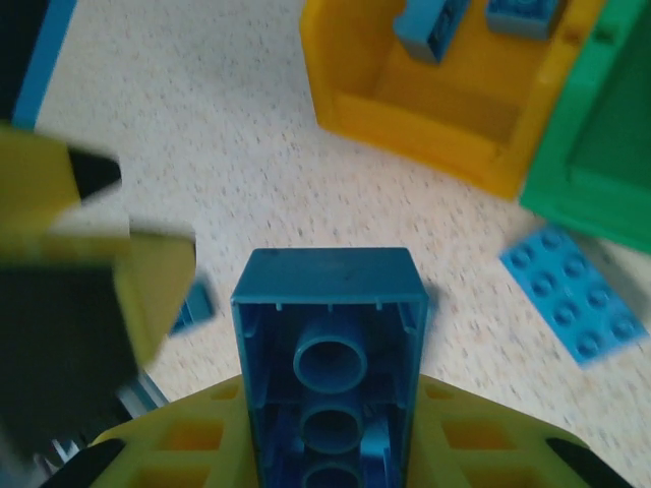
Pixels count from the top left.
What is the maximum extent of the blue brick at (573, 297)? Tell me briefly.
I'd guess 6.1 centimeters.

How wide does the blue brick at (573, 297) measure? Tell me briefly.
3.2 centimeters, roughly.

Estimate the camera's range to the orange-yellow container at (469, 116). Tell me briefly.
Its depth is about 22.4 centimeters.

